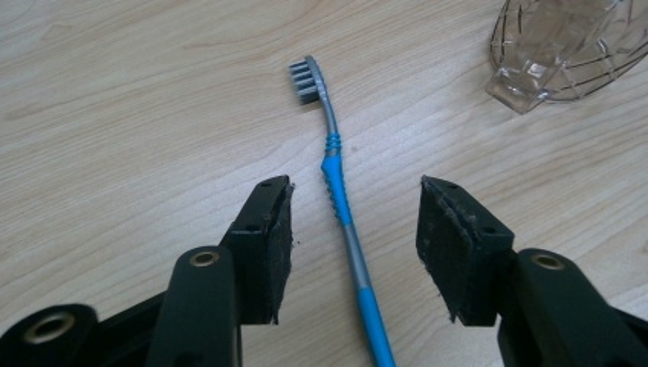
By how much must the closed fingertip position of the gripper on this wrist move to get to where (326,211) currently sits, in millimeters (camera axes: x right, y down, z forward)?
(-9, 7, 60)

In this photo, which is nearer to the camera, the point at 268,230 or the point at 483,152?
the point at 268,230

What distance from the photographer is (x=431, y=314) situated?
15.4 centimetres

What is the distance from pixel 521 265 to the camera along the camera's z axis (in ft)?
0.219

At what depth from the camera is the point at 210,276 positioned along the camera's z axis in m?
0.065

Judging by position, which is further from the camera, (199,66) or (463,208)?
(199,66)

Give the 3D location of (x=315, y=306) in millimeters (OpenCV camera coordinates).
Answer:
(-4, 58, 158)

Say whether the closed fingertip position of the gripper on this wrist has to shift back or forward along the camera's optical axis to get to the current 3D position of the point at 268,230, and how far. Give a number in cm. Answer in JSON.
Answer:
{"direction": "back", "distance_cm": 3.5}

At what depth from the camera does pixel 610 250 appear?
0.522 ft

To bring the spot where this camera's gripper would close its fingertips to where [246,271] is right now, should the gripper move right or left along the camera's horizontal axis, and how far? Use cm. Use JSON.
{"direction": "left", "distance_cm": 2.7}

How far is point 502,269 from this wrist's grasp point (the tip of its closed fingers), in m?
0.051

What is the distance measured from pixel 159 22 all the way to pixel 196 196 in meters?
0.134

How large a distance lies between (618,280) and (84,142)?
0.292m

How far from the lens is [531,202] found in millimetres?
169

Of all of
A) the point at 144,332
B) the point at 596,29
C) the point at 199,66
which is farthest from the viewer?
the point at 199,66

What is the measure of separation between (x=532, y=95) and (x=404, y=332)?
13.1 centimetres

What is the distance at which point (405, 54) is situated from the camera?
205 mm

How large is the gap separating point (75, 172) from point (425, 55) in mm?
219

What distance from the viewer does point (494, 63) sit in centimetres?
19.7

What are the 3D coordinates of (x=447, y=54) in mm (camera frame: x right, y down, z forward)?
(76, -80, 204)

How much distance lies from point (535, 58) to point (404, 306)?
0.422 ft

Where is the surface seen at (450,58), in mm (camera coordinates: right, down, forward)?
(77, -77, 203)

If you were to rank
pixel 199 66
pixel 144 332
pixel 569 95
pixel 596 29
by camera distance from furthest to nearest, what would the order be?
pixel 199 66 > pixel 569 95 > pixel 596 29 > pixel 144 332

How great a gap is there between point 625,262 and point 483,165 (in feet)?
0.254

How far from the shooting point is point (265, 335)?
0.508 ft

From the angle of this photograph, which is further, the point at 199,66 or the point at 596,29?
the point at 199,66

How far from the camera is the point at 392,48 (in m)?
0.208
